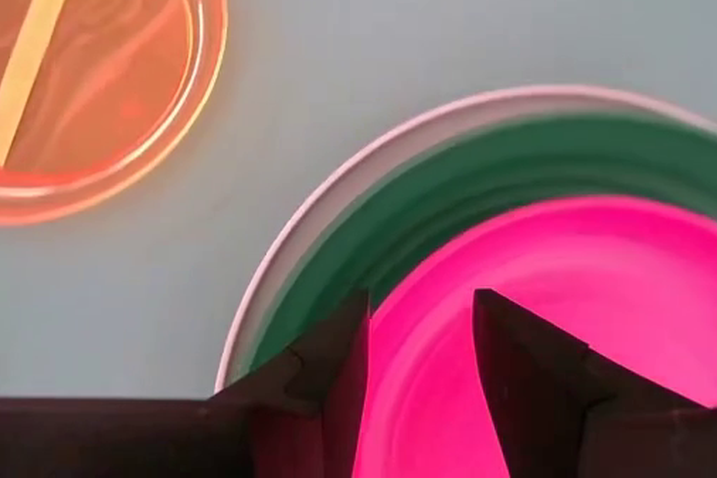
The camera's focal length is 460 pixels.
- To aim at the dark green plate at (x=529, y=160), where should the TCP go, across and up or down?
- 4.2 centimetres to the right, 2.3 centimetres up
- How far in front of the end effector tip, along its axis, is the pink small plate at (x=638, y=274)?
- about 4.8 centimetres
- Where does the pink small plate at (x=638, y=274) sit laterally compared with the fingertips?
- 8.1 centimetres to the right
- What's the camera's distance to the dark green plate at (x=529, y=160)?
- about 15.8 centimetres
